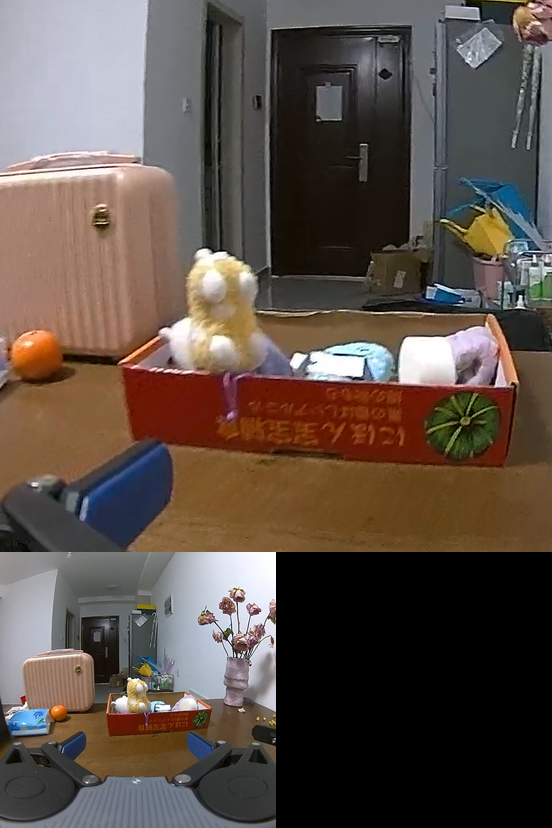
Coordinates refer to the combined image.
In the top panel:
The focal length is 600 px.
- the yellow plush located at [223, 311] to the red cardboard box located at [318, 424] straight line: 0.117 metres
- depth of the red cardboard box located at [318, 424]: 0.464 metres
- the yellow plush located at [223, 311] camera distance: 0.475 metres
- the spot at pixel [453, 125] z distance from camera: 3.012 metres
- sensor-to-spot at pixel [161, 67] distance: 3.095 metres
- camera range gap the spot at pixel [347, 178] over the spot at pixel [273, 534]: 4.617 metres
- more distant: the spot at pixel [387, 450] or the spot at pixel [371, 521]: the spot at pixel [387, 450]
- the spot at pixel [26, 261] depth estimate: 0.721 metres
